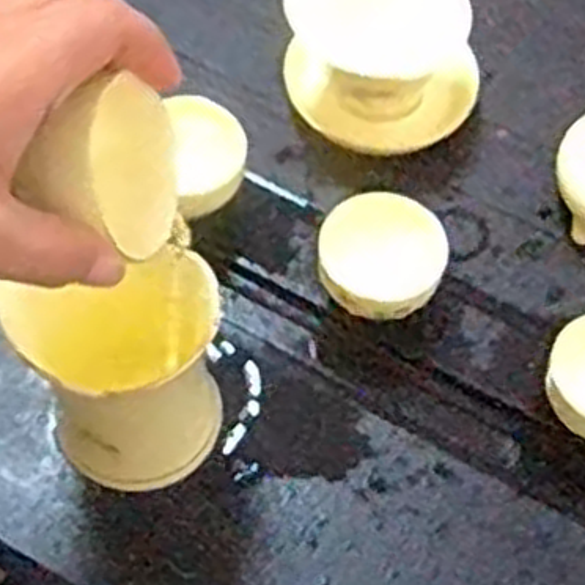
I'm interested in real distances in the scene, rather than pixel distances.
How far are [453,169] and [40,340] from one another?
26.6 centimetres

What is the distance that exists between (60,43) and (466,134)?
33.7cm

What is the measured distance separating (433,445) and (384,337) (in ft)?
0.197

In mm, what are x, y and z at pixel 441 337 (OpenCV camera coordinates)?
(73, 22, 535)

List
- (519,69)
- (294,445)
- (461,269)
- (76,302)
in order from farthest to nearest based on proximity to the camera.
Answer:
(519,69), (461,269), (294,445), (76,302)

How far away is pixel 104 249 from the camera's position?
13.03 inches

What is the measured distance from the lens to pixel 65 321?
418 mm

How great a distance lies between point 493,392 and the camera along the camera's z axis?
522mm

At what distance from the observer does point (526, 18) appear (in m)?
0.654

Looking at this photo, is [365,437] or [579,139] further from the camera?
[579,139]

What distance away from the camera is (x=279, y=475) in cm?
49.5

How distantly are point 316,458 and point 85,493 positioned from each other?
0.106 metres

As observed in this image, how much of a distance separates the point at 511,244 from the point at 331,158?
10.8 centimetres

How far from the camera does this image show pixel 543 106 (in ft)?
2.019

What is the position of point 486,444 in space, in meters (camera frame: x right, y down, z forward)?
(0.093, 0.072, 0.513)

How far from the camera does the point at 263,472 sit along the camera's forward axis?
1.624 feet

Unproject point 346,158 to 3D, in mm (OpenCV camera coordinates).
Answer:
(29, -71, 592)

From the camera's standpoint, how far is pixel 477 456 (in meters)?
0.511

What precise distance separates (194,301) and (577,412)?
17.8 centimetres

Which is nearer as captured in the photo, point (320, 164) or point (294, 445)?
point (294, 445)

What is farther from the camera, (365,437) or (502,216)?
(502,216)

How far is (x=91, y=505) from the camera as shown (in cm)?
48.5

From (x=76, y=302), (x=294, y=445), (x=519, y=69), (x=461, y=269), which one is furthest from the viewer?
(x=519, y=69)
